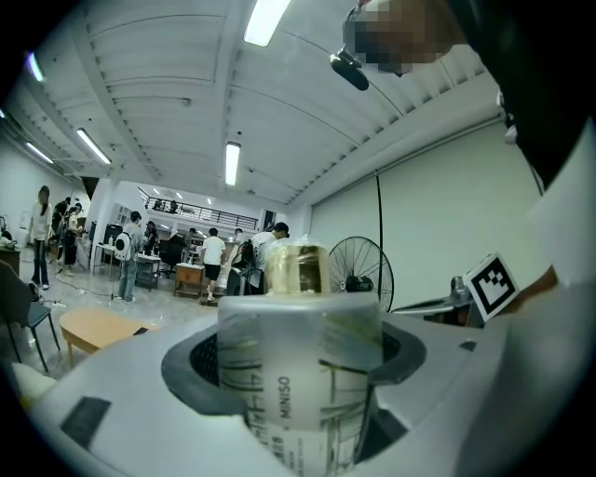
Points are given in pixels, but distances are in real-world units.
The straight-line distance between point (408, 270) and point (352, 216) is 1.22 metres.
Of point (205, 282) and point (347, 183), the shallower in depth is point (347, 183).
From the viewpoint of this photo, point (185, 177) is 3.13 metres away.
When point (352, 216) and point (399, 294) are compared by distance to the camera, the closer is point (399, 294).
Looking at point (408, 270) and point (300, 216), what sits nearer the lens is point (408, 270).
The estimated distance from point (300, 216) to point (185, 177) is 3.43 metres.
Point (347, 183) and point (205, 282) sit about 4.05 metres from each other.
